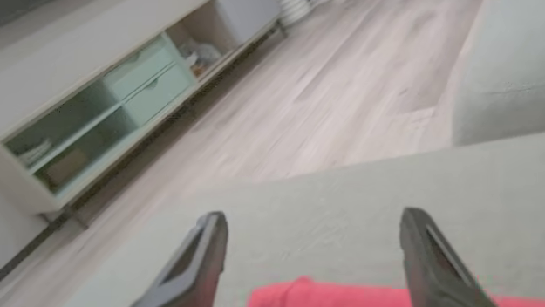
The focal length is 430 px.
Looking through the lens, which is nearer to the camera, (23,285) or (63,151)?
(23,285)

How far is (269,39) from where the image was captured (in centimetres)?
334.9

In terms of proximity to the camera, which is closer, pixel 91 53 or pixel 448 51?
pixel 448 51

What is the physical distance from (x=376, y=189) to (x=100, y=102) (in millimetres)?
2131

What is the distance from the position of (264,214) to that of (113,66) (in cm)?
196.2

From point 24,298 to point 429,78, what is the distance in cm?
169.5

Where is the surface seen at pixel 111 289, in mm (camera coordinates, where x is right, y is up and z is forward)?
(-167, -141, 450)

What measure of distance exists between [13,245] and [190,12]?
152.6cm

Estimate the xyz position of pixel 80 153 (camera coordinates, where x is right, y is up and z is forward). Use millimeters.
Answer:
(-921, -3, 2162)

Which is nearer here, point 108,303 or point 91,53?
point 108,303

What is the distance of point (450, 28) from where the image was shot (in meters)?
1.61

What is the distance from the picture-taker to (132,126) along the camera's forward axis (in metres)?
2.23

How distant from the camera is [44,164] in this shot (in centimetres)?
199.9

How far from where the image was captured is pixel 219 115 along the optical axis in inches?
91.93

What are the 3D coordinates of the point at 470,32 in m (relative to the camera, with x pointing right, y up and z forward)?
(0.683, 0.417, 1.466)

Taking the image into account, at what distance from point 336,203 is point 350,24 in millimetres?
2250

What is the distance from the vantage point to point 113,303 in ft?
1.36

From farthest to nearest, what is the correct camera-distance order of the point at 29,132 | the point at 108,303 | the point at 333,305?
the point at 29,132
the point at 108,303
the point at 333,305

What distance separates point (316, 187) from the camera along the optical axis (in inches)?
15.92

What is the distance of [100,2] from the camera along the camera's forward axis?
2.52m

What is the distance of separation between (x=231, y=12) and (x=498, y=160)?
262.1cm

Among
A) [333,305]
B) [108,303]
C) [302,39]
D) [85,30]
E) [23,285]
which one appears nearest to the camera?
[333,305]

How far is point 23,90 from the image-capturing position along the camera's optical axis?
2164mm
